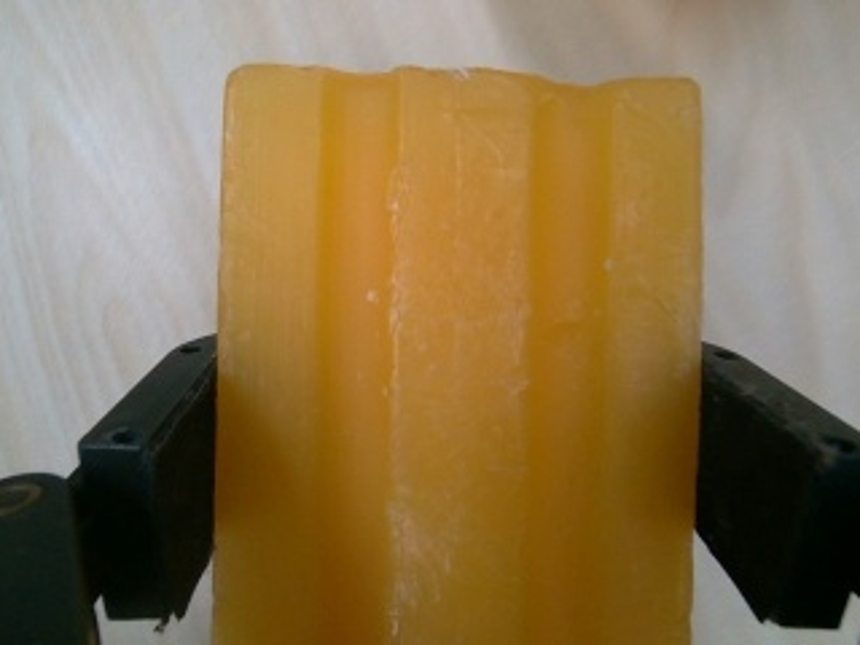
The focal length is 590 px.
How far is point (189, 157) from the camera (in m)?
0.158
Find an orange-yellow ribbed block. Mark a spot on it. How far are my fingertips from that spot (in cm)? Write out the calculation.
Where the fingertips would meet: pixel (435, 356), depth ~ 11.2 cm
Orange-yellow ribbed block: pixel (463, 259), depth ~ 7.6 cm
Forward = object depth - fingertip depth = 7.6 - 11.2 = -3.6 cm
Right of the fingertips ~ 0.1 cm
Down from the fingertips ~ -1.5 cm
Total distance = sqrt(forward**2 + right**2 + down**2) = sqrt((-3.6)**2 + 0.1**2 + (-1.5)**2) = 3.9 cm
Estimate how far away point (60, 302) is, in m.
0.157
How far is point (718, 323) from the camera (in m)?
0.160
